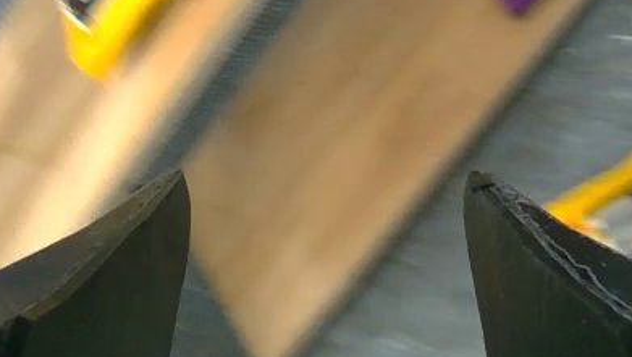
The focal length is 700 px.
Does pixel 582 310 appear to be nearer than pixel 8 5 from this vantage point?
Yes

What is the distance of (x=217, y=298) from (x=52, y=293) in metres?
0.340

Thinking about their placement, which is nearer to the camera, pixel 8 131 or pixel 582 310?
pixel 582 310

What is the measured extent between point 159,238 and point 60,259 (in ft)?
0.088

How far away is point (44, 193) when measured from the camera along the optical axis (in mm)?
273

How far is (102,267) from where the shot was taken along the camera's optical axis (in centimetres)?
9.7

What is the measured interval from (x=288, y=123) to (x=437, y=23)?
0.354 ft

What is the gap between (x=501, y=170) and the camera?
0.337m

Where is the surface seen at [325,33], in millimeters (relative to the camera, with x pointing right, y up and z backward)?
(6, 87, -411)

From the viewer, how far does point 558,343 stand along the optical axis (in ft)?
0.299

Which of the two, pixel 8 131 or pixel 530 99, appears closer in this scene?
pixel 8 131

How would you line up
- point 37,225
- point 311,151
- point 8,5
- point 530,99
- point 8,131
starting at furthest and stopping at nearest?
point 8,5
point 311,151
point 530,99
point 8,131
point 37,225

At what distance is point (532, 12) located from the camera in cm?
32.7

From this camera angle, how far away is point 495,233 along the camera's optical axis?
125 millimetres

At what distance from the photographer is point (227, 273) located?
418 mm

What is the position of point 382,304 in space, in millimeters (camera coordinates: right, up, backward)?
(34, -63, -363)

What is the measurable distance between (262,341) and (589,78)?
0.218m

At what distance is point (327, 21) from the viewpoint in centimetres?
41.3

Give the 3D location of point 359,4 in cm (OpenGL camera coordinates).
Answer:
(2.6, 10.2, -40.0)

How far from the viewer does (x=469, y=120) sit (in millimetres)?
338

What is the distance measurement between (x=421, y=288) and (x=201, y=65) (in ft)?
0.570

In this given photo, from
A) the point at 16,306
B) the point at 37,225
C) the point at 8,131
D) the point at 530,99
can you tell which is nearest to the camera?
the point at 16,306

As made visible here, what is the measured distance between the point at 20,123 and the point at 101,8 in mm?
87
